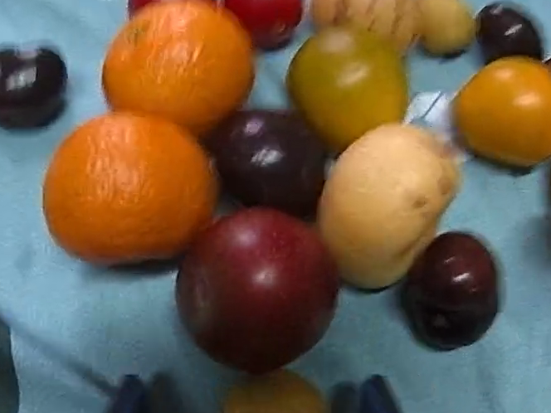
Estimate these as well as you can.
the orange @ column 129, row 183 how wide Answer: Approx. 4.3 cm
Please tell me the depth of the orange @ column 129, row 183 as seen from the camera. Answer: Approx. 11.2 cm
